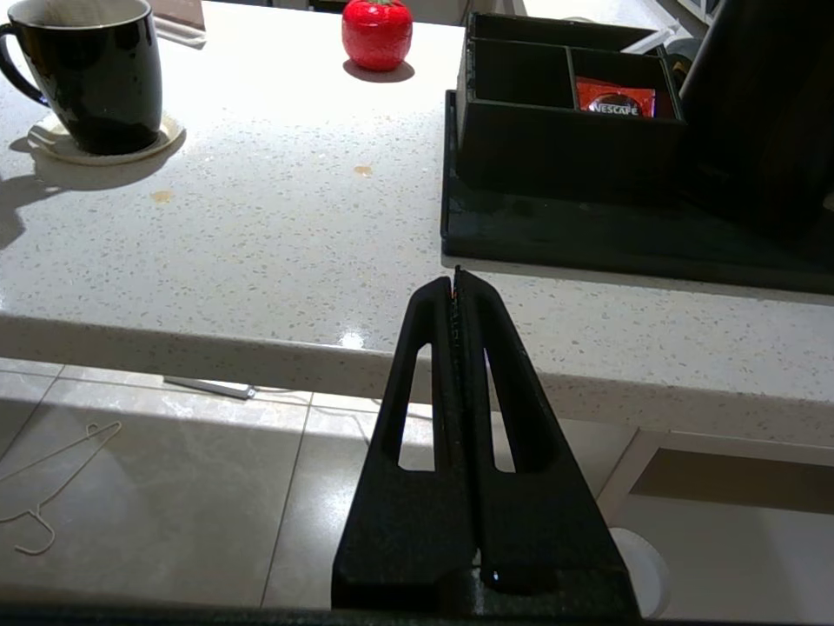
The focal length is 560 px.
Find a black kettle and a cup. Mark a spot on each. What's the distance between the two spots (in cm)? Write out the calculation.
Black kettle: pixel (805, 62), depth ≈ 35.6 cm
Cup: pixel (87, 37), depth ≈ 36.4 cm
Gap in the image plane ≈ 47.1 cm
Depth gap = 36.4 − 35.6 = 0.8 cm
Straight-line distance = √(gap in the image plane² + depth gap²) = √(47.1² + 0.8²) = 47.1 cm
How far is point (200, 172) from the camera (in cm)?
42.4
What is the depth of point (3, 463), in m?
1.166
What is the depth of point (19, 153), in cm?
42.7
